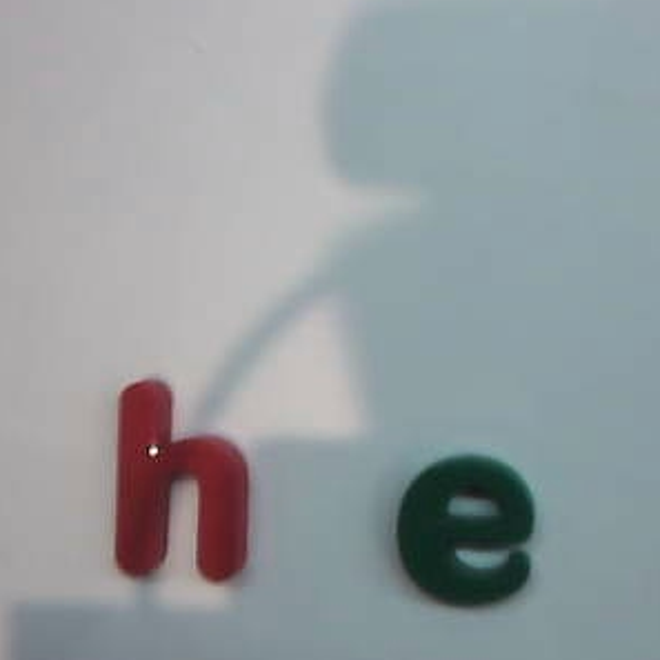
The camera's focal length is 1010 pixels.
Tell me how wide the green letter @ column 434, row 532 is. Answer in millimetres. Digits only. 21
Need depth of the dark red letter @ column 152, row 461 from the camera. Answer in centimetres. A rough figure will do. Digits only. 16
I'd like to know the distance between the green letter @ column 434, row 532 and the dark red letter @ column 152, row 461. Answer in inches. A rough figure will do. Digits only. 2
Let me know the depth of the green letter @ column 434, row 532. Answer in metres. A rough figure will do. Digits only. 0.16
